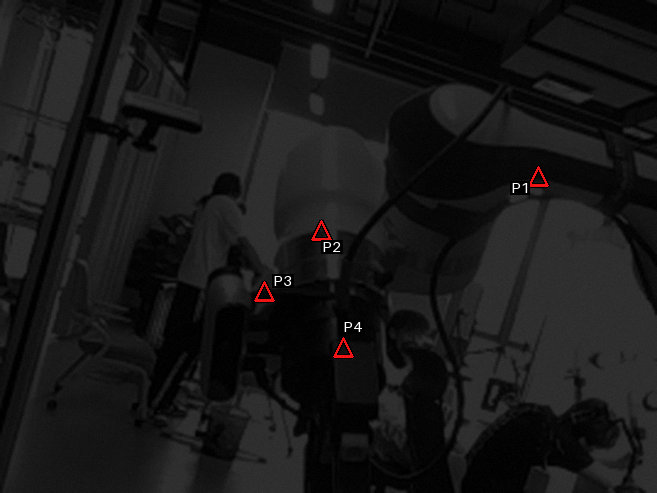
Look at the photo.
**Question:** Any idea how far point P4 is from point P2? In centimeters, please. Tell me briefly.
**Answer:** ~13.7 centimetres

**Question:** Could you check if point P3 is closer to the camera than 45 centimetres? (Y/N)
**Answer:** N

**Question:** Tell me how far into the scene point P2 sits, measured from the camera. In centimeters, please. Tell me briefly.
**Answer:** About 75.5 centimetres from the camera.

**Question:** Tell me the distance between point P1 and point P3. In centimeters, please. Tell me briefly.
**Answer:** My estimate is 22.5 centimetres.

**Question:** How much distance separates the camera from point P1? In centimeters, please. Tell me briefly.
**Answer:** Depth: 71.6 centimetres.

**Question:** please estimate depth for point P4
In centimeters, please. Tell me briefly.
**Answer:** Around 64.5 centimetres.

